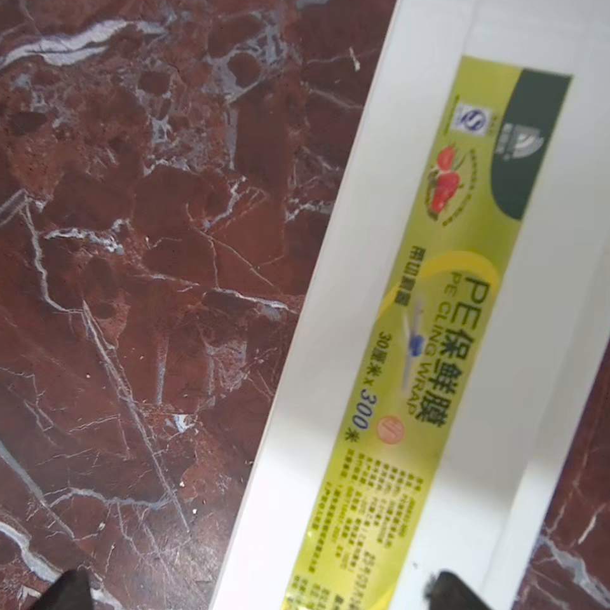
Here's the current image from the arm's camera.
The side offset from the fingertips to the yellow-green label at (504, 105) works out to 0.081 m to the right.
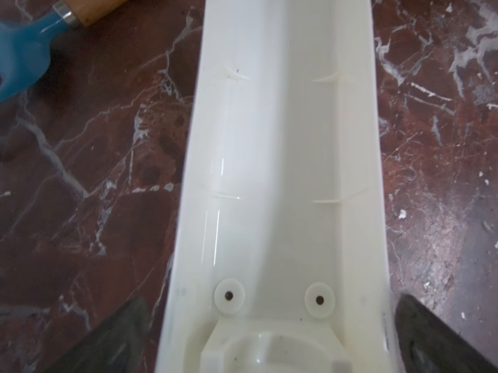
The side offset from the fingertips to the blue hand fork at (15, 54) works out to 0.174 m to the left.
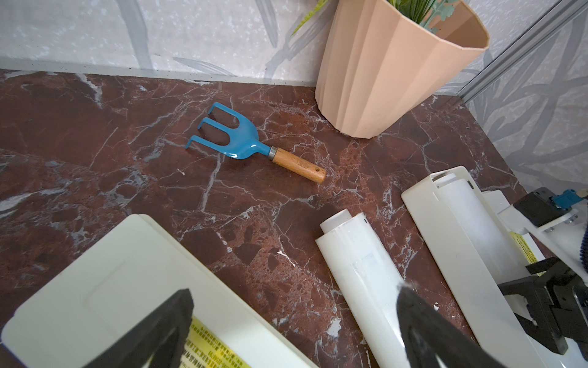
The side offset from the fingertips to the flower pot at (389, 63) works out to 0.116 m to the right.
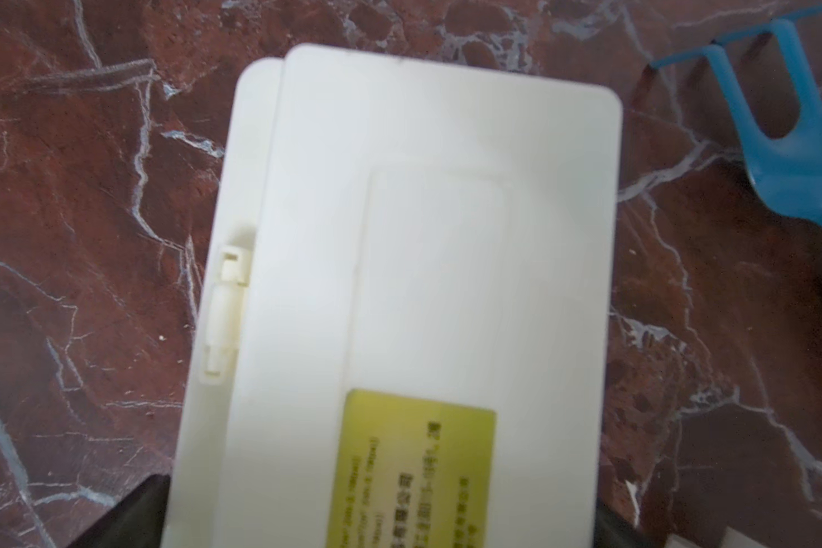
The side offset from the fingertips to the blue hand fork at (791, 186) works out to 0.179 m to the right.
